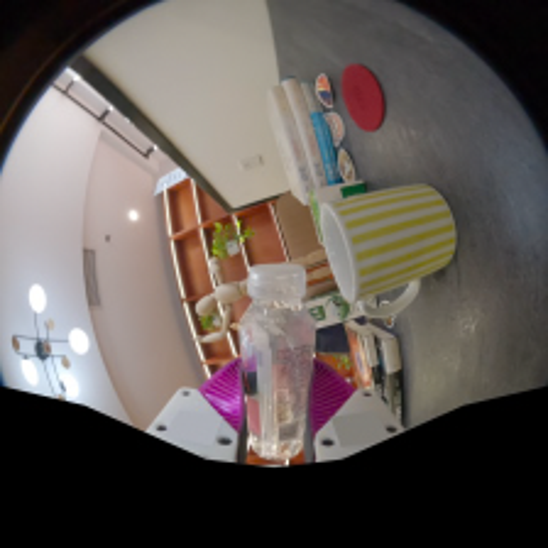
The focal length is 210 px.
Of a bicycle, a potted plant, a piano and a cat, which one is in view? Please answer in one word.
Plant
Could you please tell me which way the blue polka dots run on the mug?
The mug actually has yellow and white stripes rather than blue polka dots.
Would the mug at (392, 240) be farther from the viewpoint than point (358, 106)?
nope
How far do you reckon point (351, 309) is from the mug at (392, 240)? Give it in centimeters. Digits only.
25.3
closest to cam between point (351, 309) and point (265, 262)?
point (351, 309)
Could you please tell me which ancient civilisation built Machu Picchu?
Machu Picchu was built by the Inca civilisation in the 15th century.
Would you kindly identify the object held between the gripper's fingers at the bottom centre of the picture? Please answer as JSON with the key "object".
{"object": "clear plastic bottle"}
